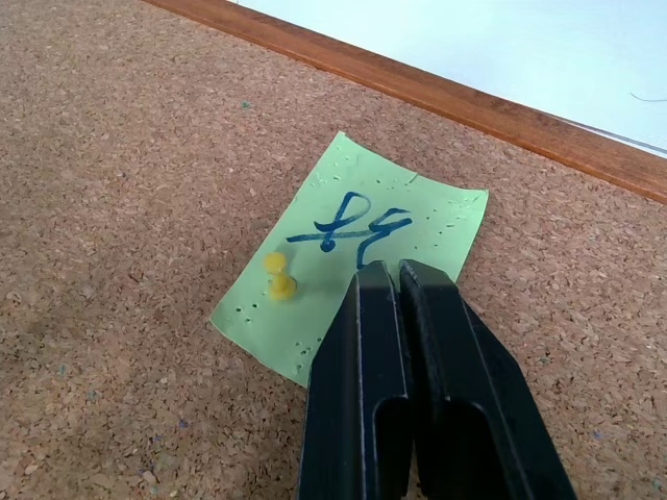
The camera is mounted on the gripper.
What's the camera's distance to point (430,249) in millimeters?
116
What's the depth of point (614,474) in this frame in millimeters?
86
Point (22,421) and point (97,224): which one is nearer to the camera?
point (22,421)
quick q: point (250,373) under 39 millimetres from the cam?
no
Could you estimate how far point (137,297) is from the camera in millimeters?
106
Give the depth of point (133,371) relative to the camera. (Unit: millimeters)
95
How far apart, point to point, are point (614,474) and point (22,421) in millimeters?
129
